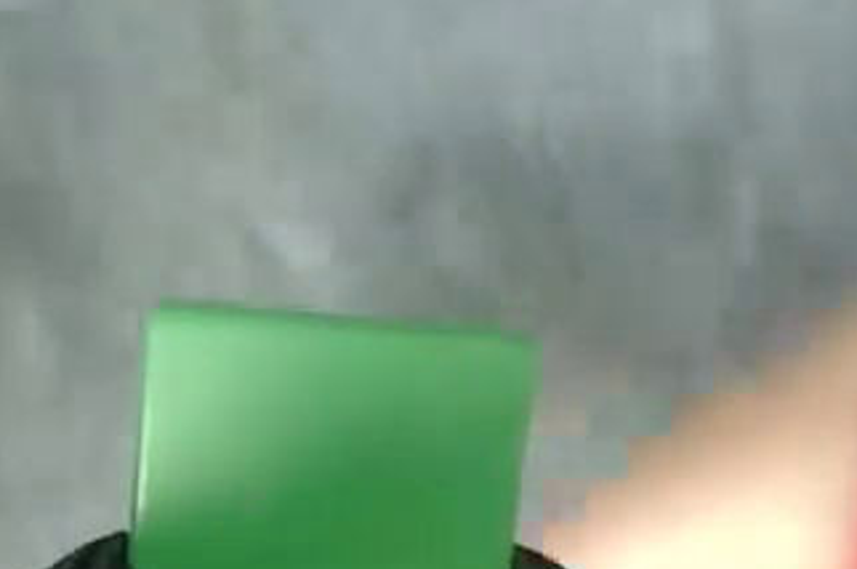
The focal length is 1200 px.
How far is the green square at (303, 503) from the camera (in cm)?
12.0
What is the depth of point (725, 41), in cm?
14.4
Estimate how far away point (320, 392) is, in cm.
11.9
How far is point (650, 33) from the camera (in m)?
0.14
